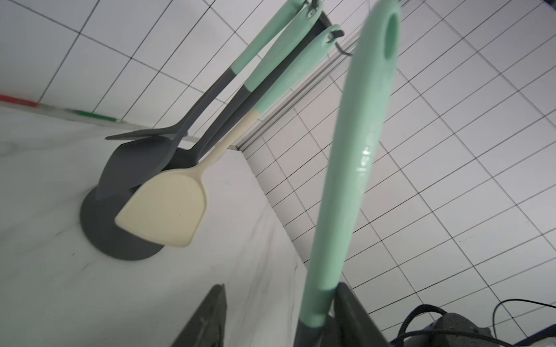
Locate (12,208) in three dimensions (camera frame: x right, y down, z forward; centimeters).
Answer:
(-31.0, 3.8, 25.8)

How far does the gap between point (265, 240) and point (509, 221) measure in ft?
2.098

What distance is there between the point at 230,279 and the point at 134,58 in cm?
45.4

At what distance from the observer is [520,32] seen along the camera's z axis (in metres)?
0.570

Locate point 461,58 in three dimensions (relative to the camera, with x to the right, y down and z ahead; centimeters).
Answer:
(51.3, -30.5, 61.9)

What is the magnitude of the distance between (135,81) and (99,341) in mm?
415

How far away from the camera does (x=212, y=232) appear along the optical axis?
1.667 ft

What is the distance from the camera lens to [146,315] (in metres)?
0.314

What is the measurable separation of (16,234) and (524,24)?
1.070 metres

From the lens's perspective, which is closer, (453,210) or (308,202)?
(453,210)

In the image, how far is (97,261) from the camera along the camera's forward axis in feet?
0.980

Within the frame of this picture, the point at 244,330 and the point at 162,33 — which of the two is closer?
the point at 162,33

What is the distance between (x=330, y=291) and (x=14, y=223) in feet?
1.192

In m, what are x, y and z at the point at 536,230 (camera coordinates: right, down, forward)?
(0.636, 0.132, 0.556)

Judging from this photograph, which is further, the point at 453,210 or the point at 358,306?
the point at 453,210

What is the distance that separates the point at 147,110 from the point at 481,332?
2.119 feet

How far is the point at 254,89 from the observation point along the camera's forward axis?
276 mm

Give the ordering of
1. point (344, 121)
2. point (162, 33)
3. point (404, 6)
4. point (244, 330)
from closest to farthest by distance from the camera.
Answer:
point (344, 121) < point (162, 33) < point (244, 330) < point (404, 6)

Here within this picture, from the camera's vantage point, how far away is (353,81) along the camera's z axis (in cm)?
6.3

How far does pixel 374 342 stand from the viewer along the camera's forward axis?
65 mm

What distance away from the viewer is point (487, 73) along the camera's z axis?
0.597 metres

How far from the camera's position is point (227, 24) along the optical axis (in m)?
0.452

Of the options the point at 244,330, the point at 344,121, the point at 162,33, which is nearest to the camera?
the point at 344,121
